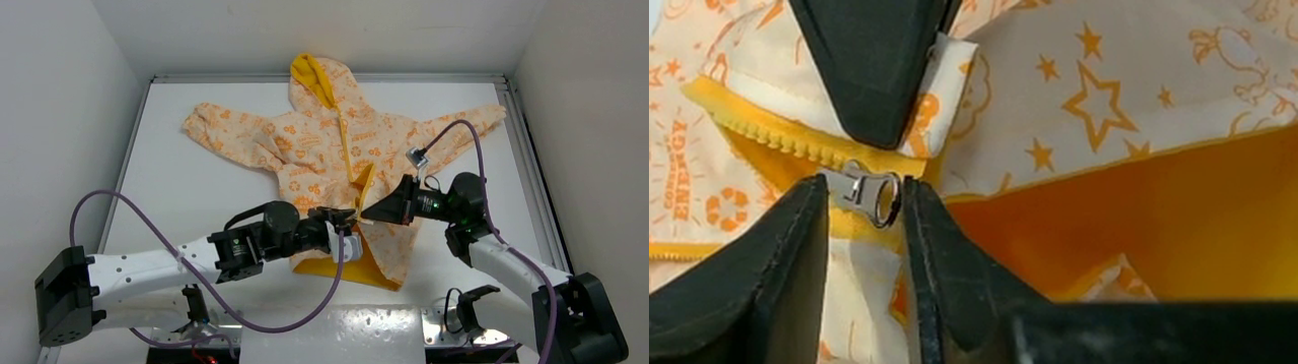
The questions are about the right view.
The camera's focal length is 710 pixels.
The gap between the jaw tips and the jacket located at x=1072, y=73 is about 8.7 cm.
